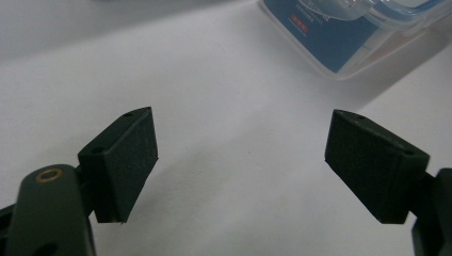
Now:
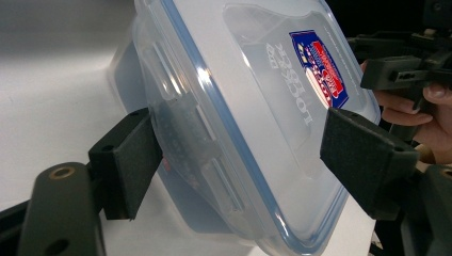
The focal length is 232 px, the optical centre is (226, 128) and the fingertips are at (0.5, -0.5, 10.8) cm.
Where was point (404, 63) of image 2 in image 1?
out of view
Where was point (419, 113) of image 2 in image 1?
out of view
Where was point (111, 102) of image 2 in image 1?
[262, 17]
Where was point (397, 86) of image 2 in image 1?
out of view
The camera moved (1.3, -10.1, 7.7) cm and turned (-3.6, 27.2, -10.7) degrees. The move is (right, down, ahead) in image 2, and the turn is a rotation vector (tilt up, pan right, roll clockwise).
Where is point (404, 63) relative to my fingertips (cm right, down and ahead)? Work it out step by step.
In image 1: out of view, so can't triangulate
Depth ≈ 18.1 cm
Right of the camera ≈ 14.1 cm
Down from the camera ≈ -5.1 cm
Offset = (right, down, depth) - fingertips = (14.1, -5.1, 18.1) - (0.5, -0.5, 10.8) = (13.6, -4.6, 7.3) cm
Between the fingers? no
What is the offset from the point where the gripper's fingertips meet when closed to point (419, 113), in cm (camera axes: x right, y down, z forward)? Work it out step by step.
In image 1: out of view, so can't triangulate
Depth ≈ 22.9 cm
Right of the camera ≈ 19.3 cm
Down from the camera ≈ -1.5 cm
Offset = (right, down, depth) - fingertips = (19.3, -1.5, 22.9) - (0.5, -0.5, 10.8) = (18.8, -1.0, 12.1) cm
Between the fingers? no
